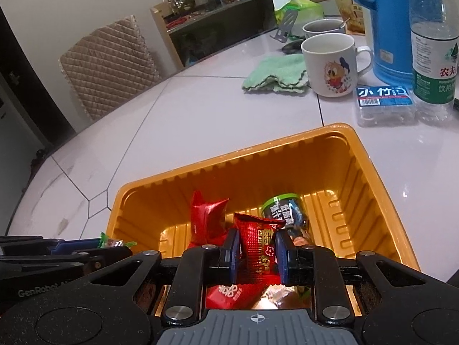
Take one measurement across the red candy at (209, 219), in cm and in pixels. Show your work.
Actual span ≈ 3.5 cm
Endpoints: (190, 219), (224, 220)
Span in pixels = sqrt((224 - 190)^2 + (220 - 219)^2) = 34 px
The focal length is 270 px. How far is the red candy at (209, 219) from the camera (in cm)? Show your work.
Depth = focal length * actual span / span in pixels = 270 * 3.5 / 34 = 27.8 cm
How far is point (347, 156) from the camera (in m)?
0.244
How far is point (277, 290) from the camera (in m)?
0.230
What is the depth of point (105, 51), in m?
1.008
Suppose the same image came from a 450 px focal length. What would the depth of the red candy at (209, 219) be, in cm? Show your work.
Depth = focal length * actual span / span in pixels = 450 * 3.5 / 34 = 46.3 cm
